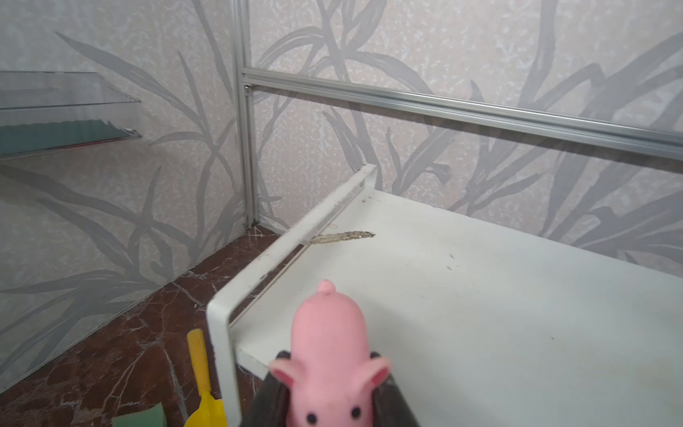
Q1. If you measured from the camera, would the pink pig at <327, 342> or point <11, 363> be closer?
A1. the pink pig at <327, 342>

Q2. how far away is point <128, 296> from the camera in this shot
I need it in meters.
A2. approx. 0.576 m

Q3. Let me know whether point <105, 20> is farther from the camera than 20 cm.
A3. yes

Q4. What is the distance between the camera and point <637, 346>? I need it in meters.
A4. approx. 0.155 m

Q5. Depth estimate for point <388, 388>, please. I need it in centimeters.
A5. approx. 7.5 cm

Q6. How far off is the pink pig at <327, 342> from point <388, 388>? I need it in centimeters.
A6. approx. 2.0 cm

